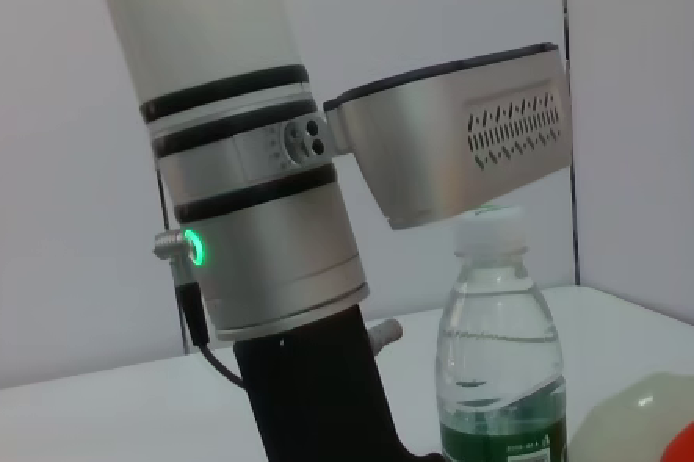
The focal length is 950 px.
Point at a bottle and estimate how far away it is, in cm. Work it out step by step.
Location: (500, 365)
Endpoints: (439, 406), (564, 396)
Apparent size = sqrt((564 - 439)^2 + (406 - 396)^2) = 125 px
Physical size: about 5.7 cm
Depth = focal length * physical size / apparent size = 950 * 5.7 / 125 = 43.3 cm
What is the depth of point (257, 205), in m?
0.29
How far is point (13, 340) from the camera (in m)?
0.80
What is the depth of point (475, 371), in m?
0.42
